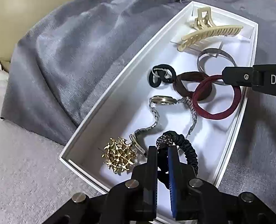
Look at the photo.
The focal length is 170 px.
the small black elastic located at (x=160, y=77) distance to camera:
8 inches
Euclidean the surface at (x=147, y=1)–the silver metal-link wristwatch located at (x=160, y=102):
12 inches
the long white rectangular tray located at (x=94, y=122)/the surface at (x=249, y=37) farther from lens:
The surface at (x=249, y=37)
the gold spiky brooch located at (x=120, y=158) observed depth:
7 inches
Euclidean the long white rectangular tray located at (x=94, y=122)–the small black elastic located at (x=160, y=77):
4 inches
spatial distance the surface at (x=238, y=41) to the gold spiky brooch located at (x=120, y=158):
11 inches
